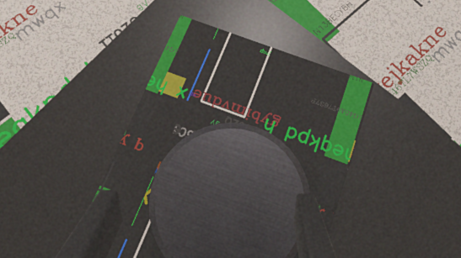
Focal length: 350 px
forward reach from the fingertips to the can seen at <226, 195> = 64mm
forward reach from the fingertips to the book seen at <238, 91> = 134mm
